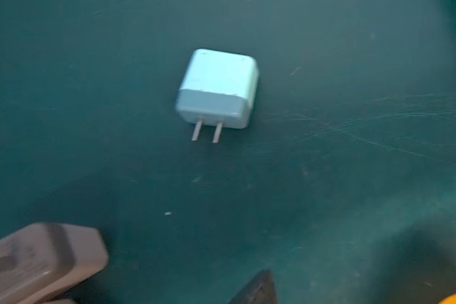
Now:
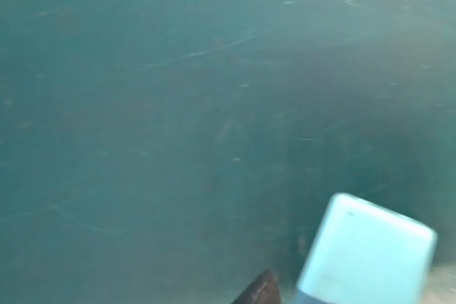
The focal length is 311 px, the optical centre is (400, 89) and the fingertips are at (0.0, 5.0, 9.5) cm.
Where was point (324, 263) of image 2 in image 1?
[191, 72]
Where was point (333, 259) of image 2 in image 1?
[197, 72]
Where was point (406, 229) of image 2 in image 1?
[235, 53]
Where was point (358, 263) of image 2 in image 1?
[210, 70]
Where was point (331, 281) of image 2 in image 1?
[197, 81]
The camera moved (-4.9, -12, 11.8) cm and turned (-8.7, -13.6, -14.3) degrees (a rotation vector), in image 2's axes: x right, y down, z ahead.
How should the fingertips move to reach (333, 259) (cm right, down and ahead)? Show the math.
Match in image 1: (197, 72)
Lens distortion: small
Corrected for the turn = (197, 72) rotated by (8.7, 13.6, 14.3) degrees = (300, -9)
Shift in y = -9 - 259 = -268 px
Pixels from centre = -9 - 89 = -98 px
Depth = (focal length * move down - pixels from centre * move ahead) / shift = (311 * (-12) - (-98) * 11.8) / (-268) = (-3732 - (-1156.4)) / (-268) = -2575.6 / (-268) = 9.6 cm
Right of the camera: about -2.1 cm
Down from the camera: about 4.9 cm
Offset = (right, down, depth) - fingertips = (-2.1, 4.9, 9.6) - (0.0, 5.0, 9.5) = (-2.1, -0.1, 0.1) cm
If I closed now, would that point be between the fingertips? maybe
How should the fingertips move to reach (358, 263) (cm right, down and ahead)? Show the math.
Match in image 1: (210, 70)
Lens distortion: small
Corrected for the turn = (210, 70) rotated by (8.7, 13.6, 14.3) degrees = (311, -8)
Shift in y = -8 - 263 = -271 px
Pixels from centre = -8 - 89 = -97 px
Depth = (focal length * move down - pixels from centre * move ahead) / shift = (311 * (-12) - (-97) * 11.8) / (-271) = (-3732 - (-1144.6)) / (-271) = -2587.4 / (-271) = 9.5 cm
Right of the camera: about -1.3 cm
Down from the camera: about 5.0 cm
Offset = (right, down, depth) - fingertips = (-1.3, 5.0, 9.5) - (0.0, 5.0, 9.5) = (-1.3, 0.0, 0.0) cm
If I closed now, would that point be between the fingertips? yes
